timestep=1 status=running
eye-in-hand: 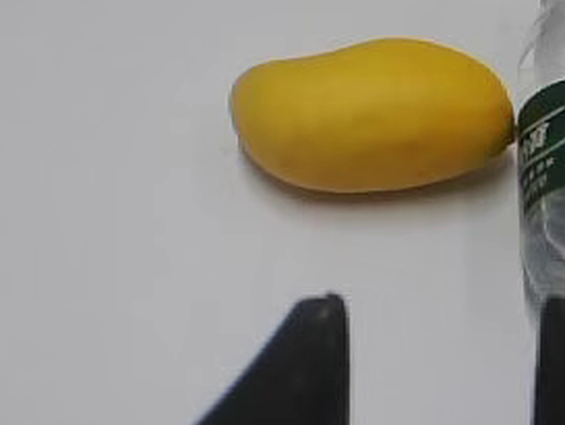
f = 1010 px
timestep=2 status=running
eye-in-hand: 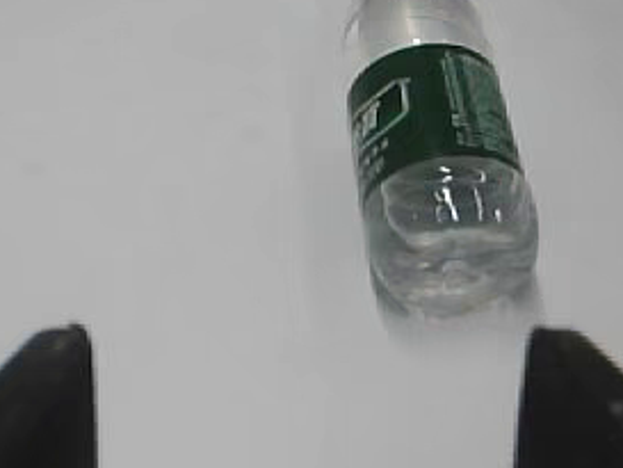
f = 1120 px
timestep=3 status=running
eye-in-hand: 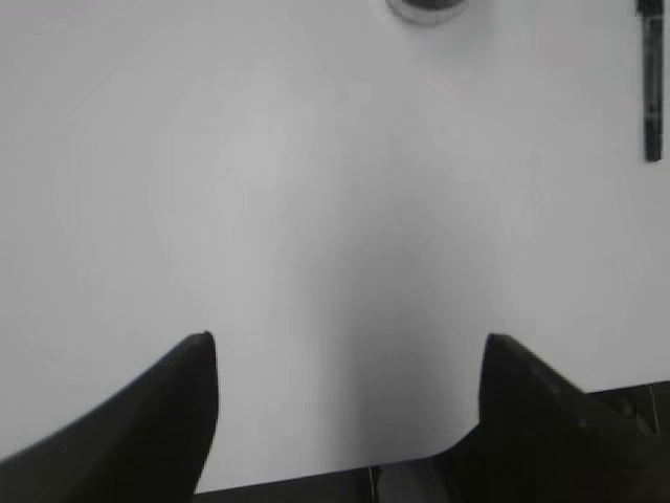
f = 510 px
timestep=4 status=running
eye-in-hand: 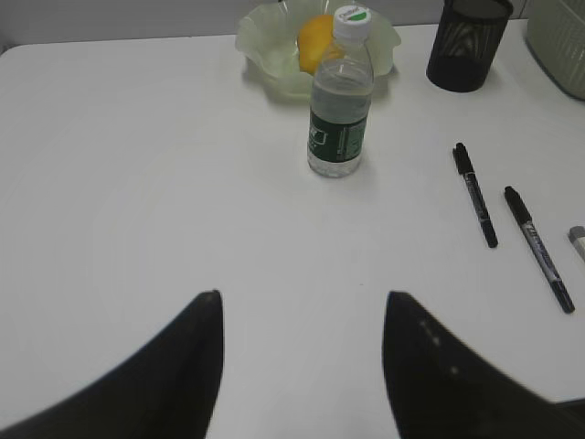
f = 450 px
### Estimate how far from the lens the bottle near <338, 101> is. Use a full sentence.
From the lens, the bottle near <338, 101> is about 417 millimetres away.

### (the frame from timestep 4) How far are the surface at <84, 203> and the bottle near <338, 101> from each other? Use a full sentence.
Between the surface at <84, 203> and the bottle near <338, 101>, the distance is 275 millimetres.

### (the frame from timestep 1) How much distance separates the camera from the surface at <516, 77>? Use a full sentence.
The distance from the camera to the surface at <516, 77> is 475 millimetres.

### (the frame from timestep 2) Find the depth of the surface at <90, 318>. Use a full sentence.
The distance between the lens and the surface at <90, 318> is 407 millimetres.

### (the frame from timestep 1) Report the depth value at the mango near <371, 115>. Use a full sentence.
The mango near <371, 115> has a depth from the camera of 403 millimetres.

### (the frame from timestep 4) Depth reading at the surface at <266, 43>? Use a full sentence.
The surface at <266, 43> has a depth from the camera of 631 millimetres.

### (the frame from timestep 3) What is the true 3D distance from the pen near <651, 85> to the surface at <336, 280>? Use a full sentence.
Measured point to point, the pen near <651, 85> and the surface at <336, 280> are 240 millimetres apart.

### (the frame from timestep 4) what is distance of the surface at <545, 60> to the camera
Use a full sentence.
The surface at <545, 60> has a depth from the camera of 637 millimetres.

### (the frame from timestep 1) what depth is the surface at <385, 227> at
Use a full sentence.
The distance between the lens and the surface at <385, 227> is 432 millimetres.

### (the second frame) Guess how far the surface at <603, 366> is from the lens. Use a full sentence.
The estimated depth of the surface at <603, 366> from the camera is 110 millimetres.

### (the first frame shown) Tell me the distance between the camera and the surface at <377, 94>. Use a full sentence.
The surface at <377, 94> has a depth from the camera of 405 millimetres.

